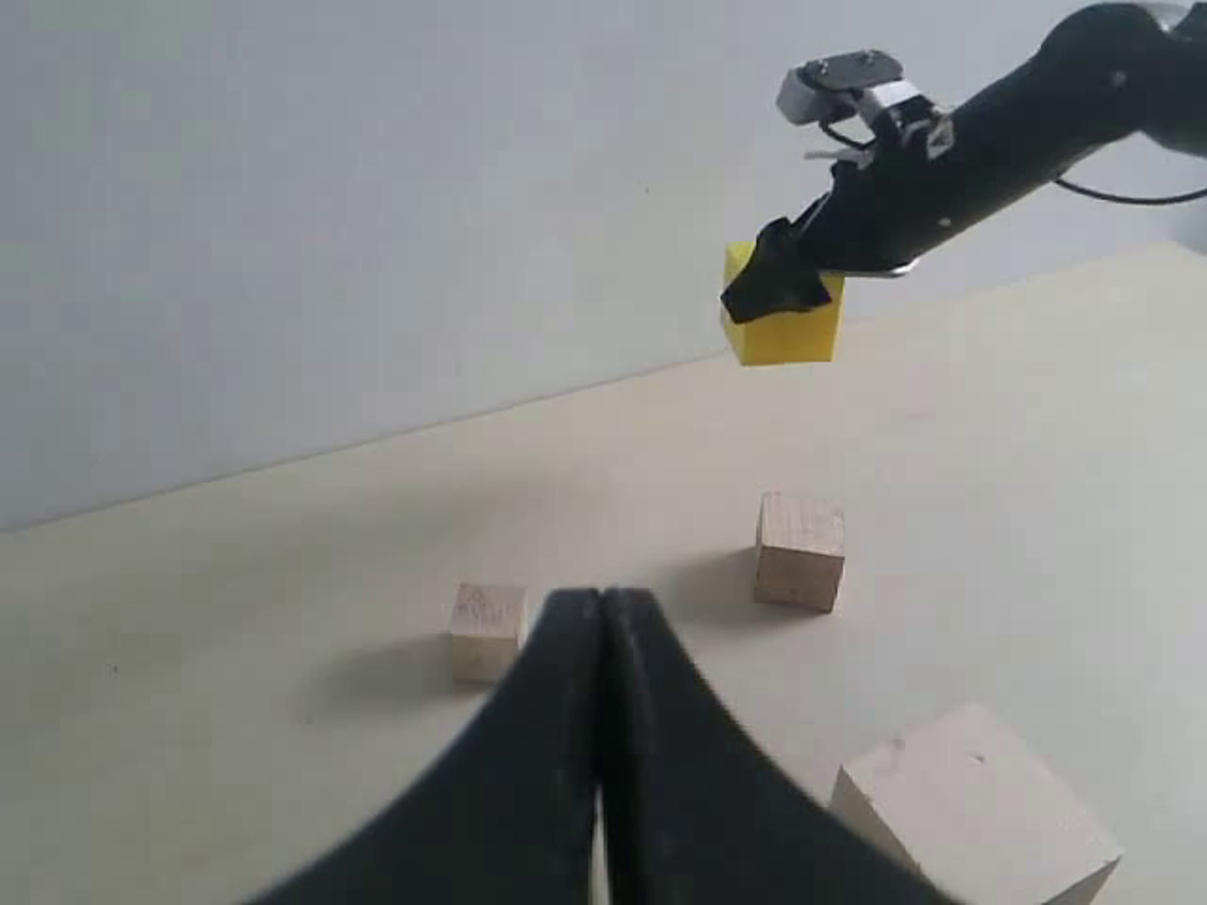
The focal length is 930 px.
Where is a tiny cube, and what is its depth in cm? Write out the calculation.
Position in the image: (485, 630)
Edge pixels: (487, 685), (491, 585)
Apparent size = sqrt((491 - 487)**2 + (685 - 585)**2) = 100 px
Real size ~ 5.5 cm
Depth = focal length * real size / apparent size = 930 * 5.5 / 100 = 51.1 cm
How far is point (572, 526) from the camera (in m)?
0.63
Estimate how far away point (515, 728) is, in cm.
8.2
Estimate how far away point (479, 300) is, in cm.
67.1
